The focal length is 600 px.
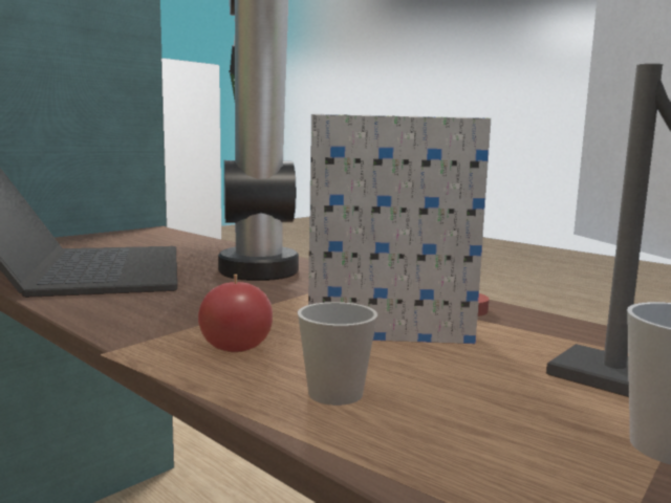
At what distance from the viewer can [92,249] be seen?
3.715 feet

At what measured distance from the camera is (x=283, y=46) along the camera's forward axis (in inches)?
35.78

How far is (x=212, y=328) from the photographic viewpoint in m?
0.626

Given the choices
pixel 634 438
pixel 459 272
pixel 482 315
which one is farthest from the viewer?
pixel 482 315

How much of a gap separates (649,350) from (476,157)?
0.290m

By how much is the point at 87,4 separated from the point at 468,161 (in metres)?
1.031

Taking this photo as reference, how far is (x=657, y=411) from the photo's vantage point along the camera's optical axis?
0.445 meters

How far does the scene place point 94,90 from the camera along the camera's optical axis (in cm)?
134.3

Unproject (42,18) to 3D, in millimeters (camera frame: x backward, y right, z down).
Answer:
(-1243, -602, -479)

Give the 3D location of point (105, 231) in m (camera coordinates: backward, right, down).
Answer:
(-1.408, -0.536, -0.048)

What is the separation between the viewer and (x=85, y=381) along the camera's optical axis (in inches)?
56.20

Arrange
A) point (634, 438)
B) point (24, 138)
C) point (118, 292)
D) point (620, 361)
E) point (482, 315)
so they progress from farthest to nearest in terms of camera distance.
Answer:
point (24, 138) → point (118, 292) → point (482, 315) → point (620, 361) → point (634, 438)

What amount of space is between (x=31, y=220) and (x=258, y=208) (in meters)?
0.427

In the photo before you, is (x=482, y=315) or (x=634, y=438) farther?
(x=482, y=315)

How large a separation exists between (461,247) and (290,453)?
12.83 inches

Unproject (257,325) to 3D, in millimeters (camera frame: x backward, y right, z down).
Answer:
(-631, -82, 77)

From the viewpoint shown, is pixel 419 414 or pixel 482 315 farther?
pixel 482 315

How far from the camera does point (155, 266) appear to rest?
3.312 ft

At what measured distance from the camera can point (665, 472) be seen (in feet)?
1.441

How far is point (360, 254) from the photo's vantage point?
68.6 cm

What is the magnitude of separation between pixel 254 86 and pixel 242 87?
20 mm

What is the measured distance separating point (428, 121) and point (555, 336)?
0.306m

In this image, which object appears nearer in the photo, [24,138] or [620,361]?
[620,361]
